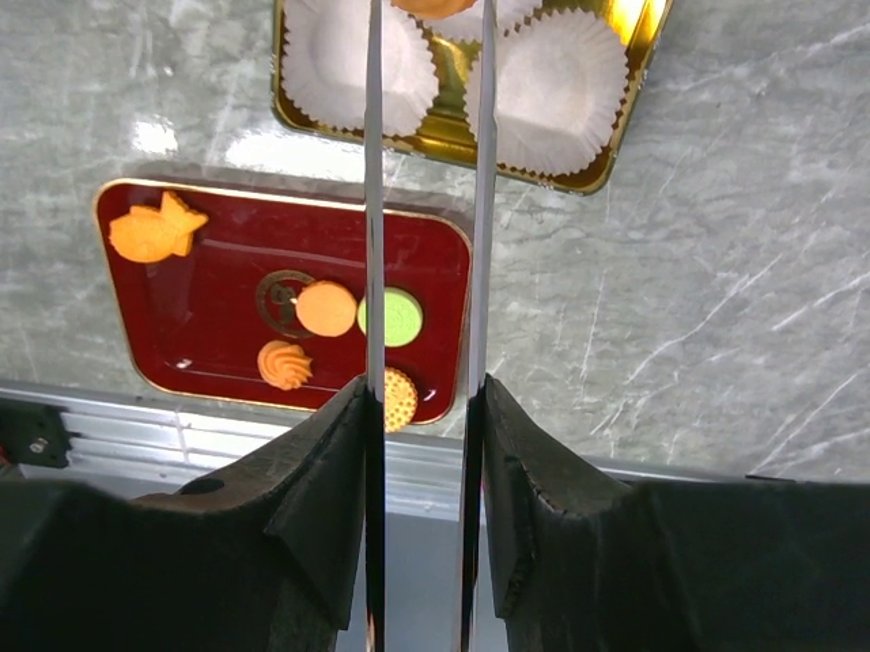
From the camera's view, the orange swirl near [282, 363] is located, with respect to the hand, on the left.
Sliding the orange fish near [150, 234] over to the orange swirl would move it in the image in this vertical direction: down.
If the robot picked up the orange swirl, it would carry it to the orange fish by moving it to the left in the frame.
To avoid the tray near [200, 311], the gripper should sidestep right.
